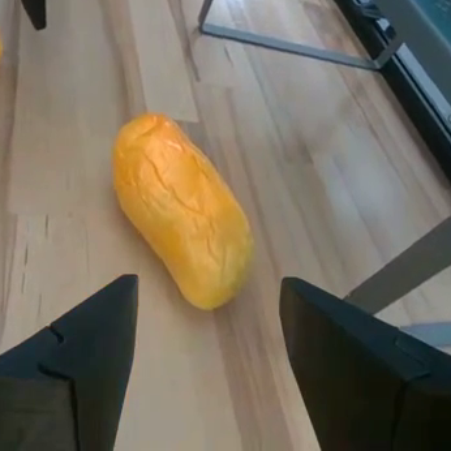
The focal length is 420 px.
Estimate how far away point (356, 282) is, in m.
0.29
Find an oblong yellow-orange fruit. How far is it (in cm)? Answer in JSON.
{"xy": [181, 206], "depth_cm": 21.7}
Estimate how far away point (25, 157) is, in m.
0.26
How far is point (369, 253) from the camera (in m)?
0.31
